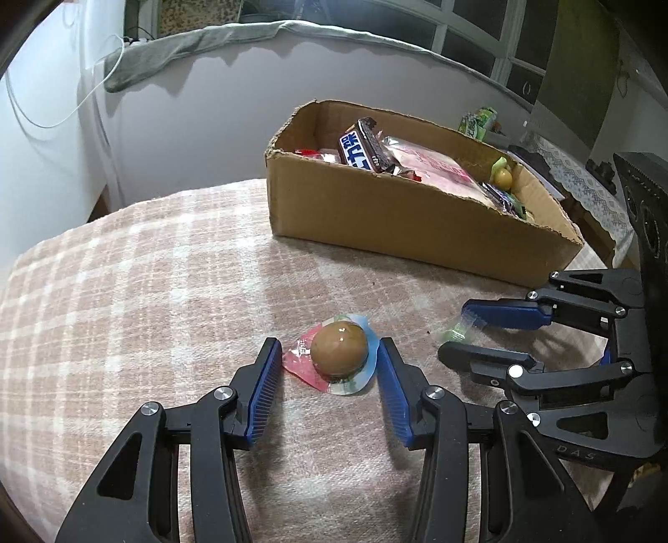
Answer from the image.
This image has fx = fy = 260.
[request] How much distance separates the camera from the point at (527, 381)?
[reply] 8.1cm
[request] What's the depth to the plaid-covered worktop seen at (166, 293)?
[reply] 13.8cm
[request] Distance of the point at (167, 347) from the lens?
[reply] 11.8cm
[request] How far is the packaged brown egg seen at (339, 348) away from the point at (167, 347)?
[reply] 9.4cm
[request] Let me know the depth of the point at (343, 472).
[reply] 9.1cm
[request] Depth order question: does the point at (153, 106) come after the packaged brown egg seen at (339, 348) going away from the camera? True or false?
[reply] true
